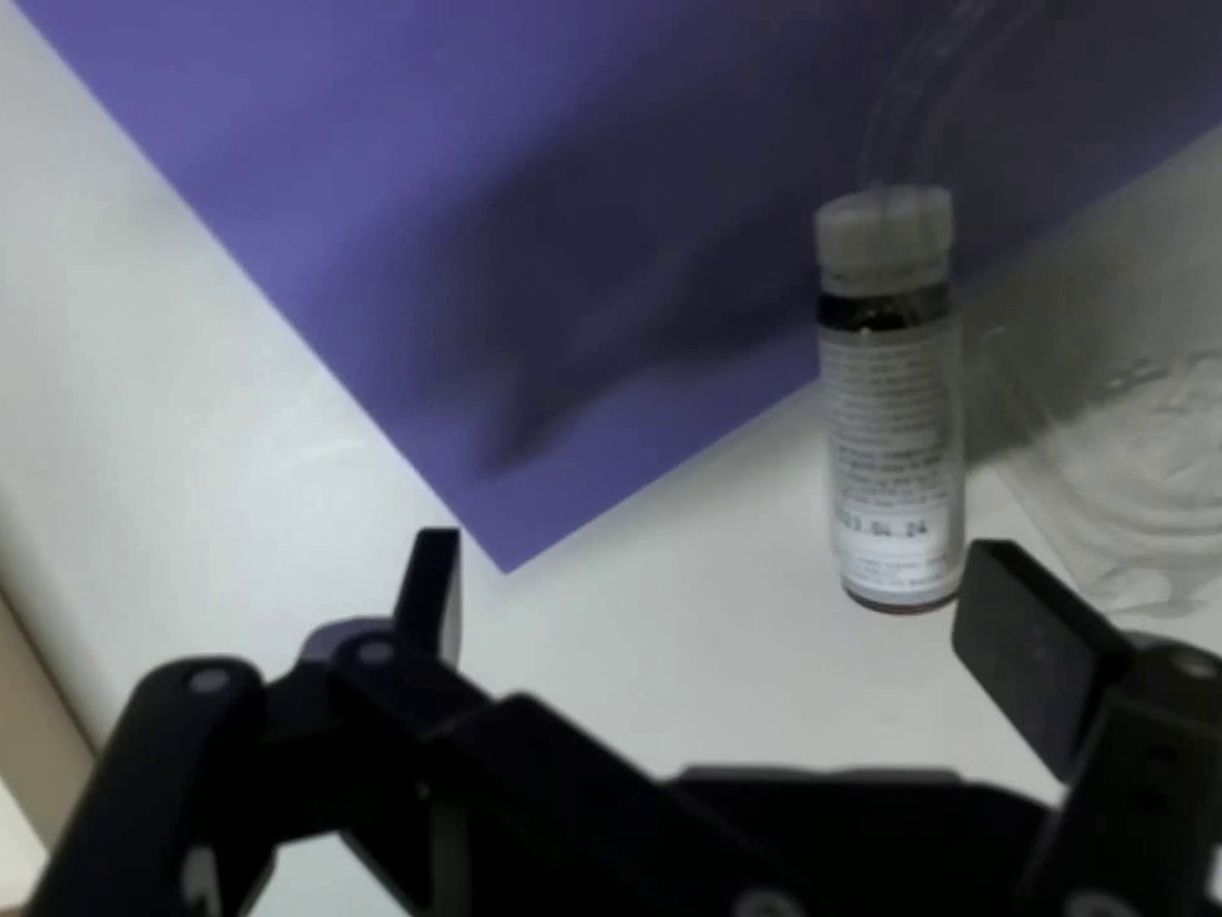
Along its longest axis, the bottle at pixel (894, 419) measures 8 centimetres.
